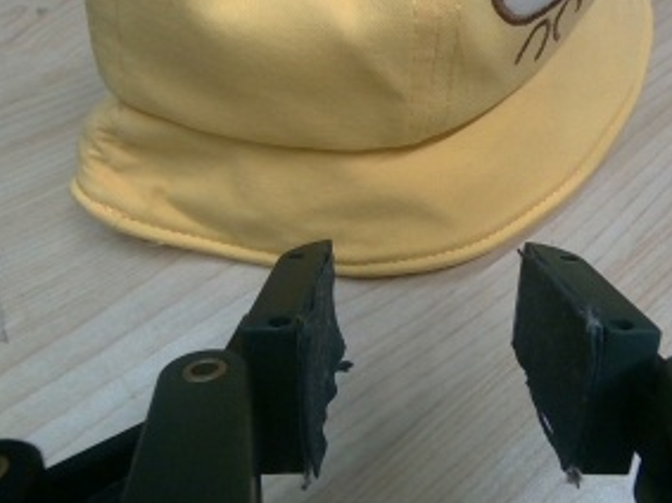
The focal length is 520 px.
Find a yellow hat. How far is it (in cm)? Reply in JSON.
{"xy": [381, 119], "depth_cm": 12.9}
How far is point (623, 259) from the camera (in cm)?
16.2
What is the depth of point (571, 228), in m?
0.167
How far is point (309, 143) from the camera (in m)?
0.134
